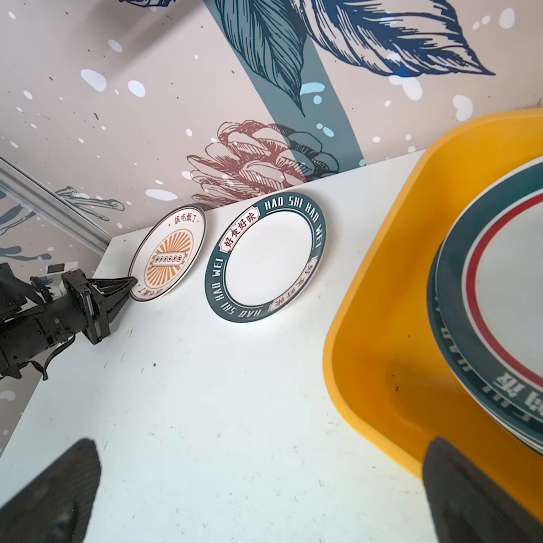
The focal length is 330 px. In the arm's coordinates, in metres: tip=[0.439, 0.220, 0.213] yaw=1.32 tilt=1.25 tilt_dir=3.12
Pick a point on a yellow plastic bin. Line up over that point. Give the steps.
Yellow plastic bin: at (367, 333)
Spot straight below the gripper: (422, 518)
Gap right in the image ~ 0.003 m
Gap up in the image ~ 0.110 m
Image right, in the arm's axes = (cos(yaw), sin(yaw)) = (cos(1.32), sin(1.32)) = (0.248, 0.969)
Image up, in the arm's axes = (-sin(yaw), cos(yaw)) = (-0.969, 0.248)
Move = gap right * image right + gap up * image up = 0.003 * (0.248, 0.969) + 0.110 * (-0.969, 0.248) = (-0.106, 0.030) m
Goal = tip + move = (0.439, 0.220) + (-0.106, 0.030) = (0.333, 0.250) m
Length of the move = sqrt((-0.106)**2 + 0.030**2) = 0.110 m
Lined up before the move (within 0.02 m)? 0.110 >= 0.02, so no
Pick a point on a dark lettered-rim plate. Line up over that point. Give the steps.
Dark lettered-rim plate: at (263, 256)
Spot straight below the gripper: (422, 518)
Gap right in the image ~ -0.111 m
Gap up in the image ~ 0.265 m
Image right, in the arm's axes = (cos(yaw), sin(yaw)) = (cos(1.32), sin(1.32)) = (0.248, 0.969)
Image up, in the arm's axes = (-sin(yaw), cos(yaw)) = (-0.969, 0.248)
Move = gap right * image right + gap up * image up = -0.111 * (0.248, 0.969) + 0.265 * (-0.969, 0.248) = (-0.284, -0.042) m
Goal = tip + move = (0.439, 0.220) + (-0.284, -0.042) = (0.155, 0.178) m
Length of the move = sqrt((-0.284)**2 + (-0.042)**2) = 0.287 m
Lined up before the move (within 0.02 m)? 0.287 >= 0.02, so no
